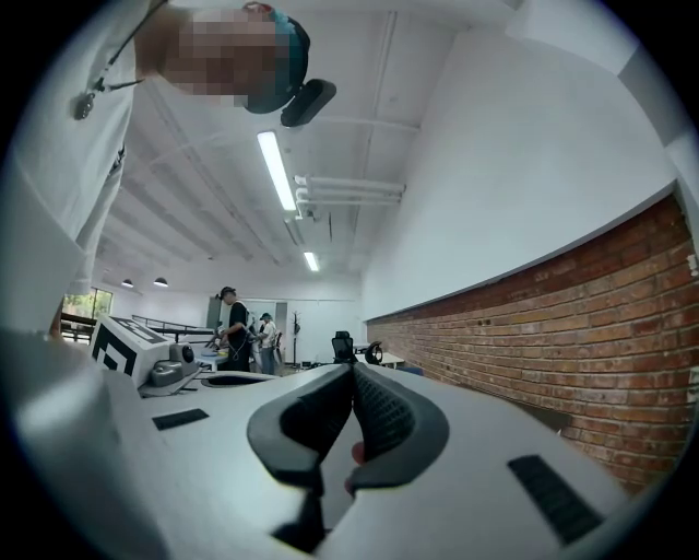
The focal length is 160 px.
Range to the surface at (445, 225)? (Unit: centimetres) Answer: 113.8 centimetres
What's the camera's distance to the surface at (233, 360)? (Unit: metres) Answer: 1.918 metres
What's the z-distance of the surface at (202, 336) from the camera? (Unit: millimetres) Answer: 2912 millimetres
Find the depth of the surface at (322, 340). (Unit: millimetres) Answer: 4964 millimetres
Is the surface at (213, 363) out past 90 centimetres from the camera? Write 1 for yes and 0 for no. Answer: 1
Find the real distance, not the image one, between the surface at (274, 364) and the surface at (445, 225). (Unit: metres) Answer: 4.456 metres
